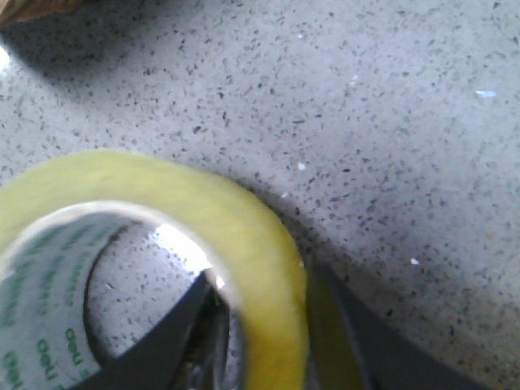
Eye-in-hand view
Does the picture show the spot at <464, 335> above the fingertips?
no
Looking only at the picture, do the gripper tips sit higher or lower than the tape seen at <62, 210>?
lower
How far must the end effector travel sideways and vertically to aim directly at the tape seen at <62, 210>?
left 0.06 m, up 0.02 m
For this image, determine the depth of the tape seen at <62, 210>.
0.12 m
